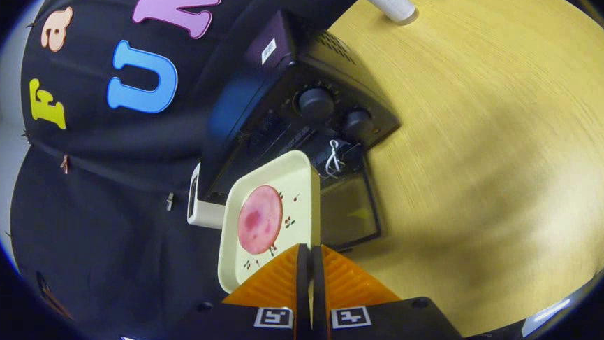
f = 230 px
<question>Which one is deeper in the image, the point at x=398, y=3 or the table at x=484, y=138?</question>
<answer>The point at x=398, y=3.</answer>
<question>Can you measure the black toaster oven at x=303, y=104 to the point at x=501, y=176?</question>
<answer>22.5 centimetres.</answer>
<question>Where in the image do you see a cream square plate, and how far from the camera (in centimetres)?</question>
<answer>x=289, y=189, 20.5 centimetres</answer>
